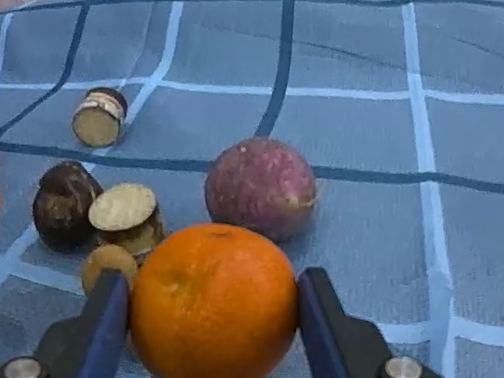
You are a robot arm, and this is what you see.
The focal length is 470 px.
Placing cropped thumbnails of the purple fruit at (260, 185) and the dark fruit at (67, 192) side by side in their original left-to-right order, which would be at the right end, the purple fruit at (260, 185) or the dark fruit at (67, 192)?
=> The purple fruit.
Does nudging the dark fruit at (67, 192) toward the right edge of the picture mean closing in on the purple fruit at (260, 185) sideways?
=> Yes.
